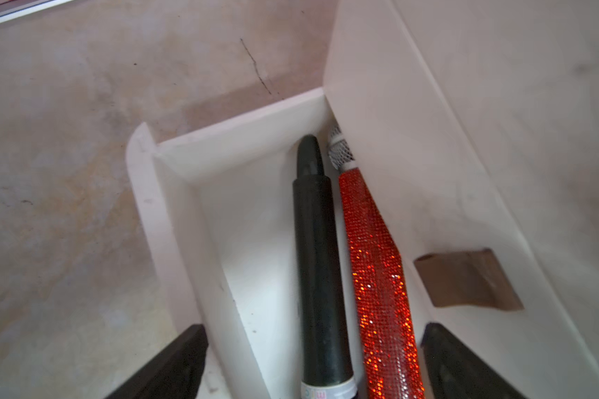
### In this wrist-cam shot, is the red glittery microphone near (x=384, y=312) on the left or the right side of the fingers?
Hmm, right.

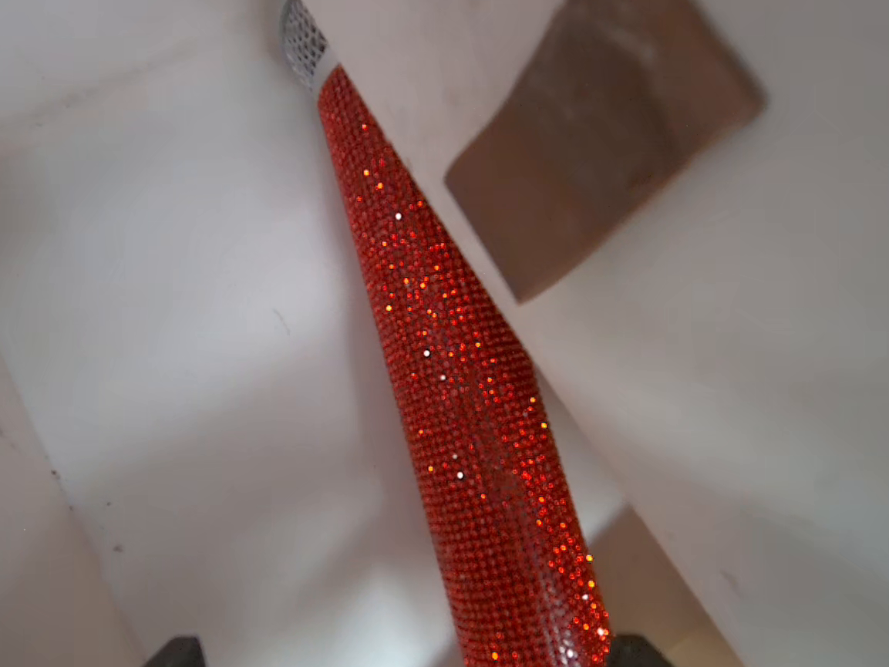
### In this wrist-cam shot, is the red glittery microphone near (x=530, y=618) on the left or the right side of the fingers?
Hmm, right.

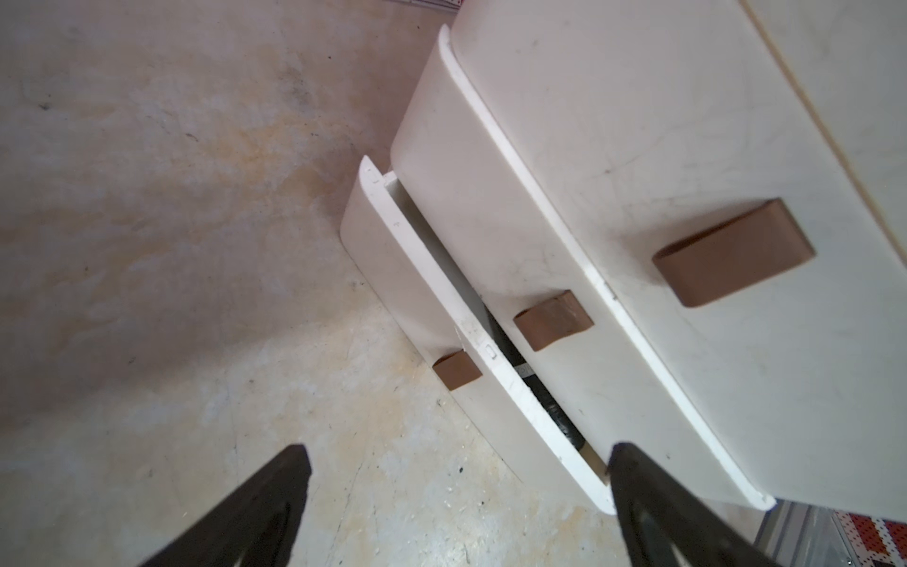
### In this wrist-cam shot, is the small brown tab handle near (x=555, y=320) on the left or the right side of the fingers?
Hmm, right.

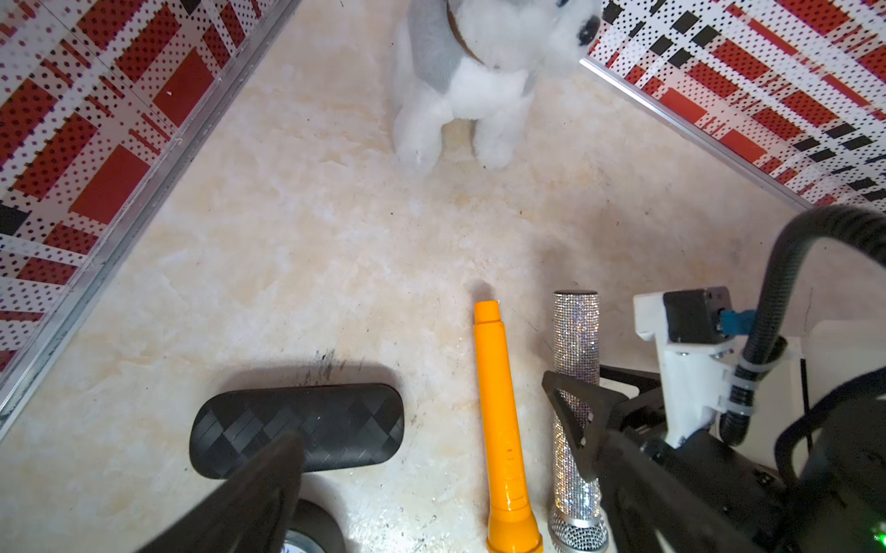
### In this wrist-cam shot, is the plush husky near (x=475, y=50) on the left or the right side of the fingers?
Hmm, right.

